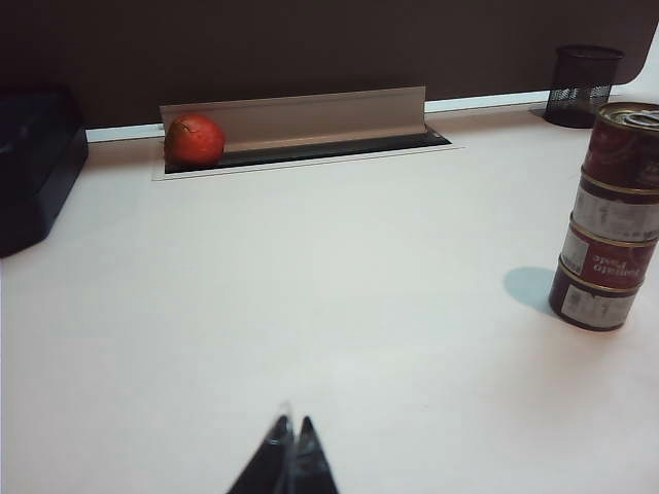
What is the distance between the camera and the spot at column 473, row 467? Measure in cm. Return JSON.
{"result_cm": 24}

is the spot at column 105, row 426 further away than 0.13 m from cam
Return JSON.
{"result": true}

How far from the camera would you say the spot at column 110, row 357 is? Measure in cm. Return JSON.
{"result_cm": 31}

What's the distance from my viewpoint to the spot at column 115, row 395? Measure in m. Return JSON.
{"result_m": 0.28}

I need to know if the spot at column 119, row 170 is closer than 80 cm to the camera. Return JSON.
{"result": true}

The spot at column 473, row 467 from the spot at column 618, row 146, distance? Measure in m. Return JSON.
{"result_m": 0.19}

